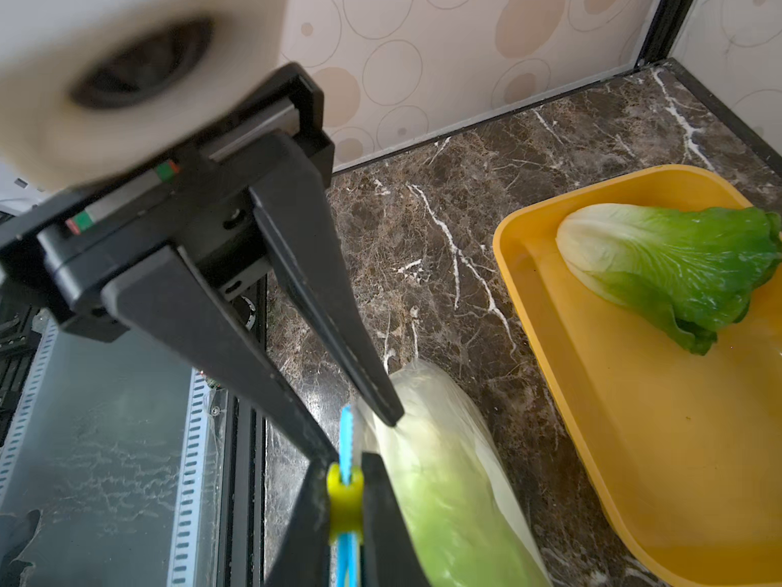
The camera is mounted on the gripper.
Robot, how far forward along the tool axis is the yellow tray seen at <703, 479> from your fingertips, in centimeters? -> 14.7
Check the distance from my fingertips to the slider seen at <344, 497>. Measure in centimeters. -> 1.8
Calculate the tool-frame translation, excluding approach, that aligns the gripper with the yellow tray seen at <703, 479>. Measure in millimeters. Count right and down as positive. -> [+334, +210]
